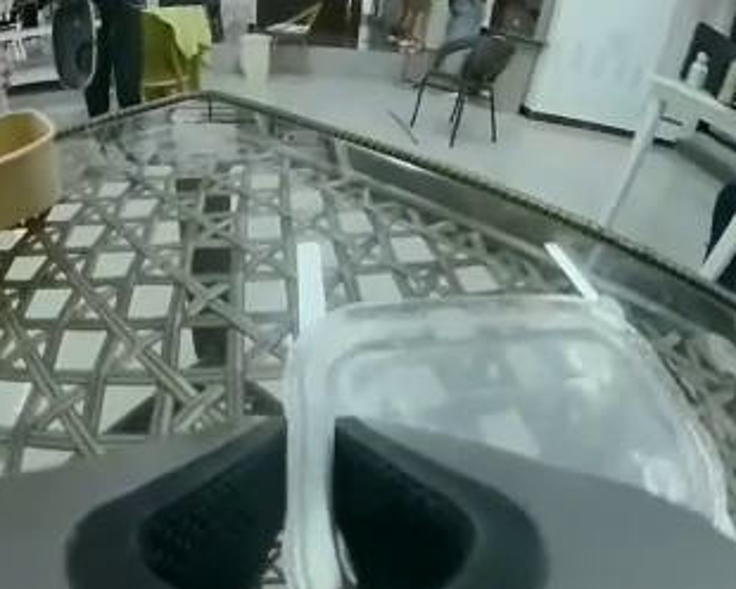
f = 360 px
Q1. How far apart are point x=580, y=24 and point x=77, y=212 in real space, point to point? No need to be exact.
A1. 3.6 m

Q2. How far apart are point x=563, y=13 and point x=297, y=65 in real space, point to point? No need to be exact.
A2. 2.4 m

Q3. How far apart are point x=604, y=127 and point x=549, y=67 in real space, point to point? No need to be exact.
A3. 0.9 m

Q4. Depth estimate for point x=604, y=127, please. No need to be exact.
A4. 3.0 m

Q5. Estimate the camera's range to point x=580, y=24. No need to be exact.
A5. 2.3 m

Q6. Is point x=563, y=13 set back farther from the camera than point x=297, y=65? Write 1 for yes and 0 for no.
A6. 0

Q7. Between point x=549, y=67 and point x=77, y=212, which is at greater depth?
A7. point x=549, y=67

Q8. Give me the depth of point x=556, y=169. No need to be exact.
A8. 2.1 m

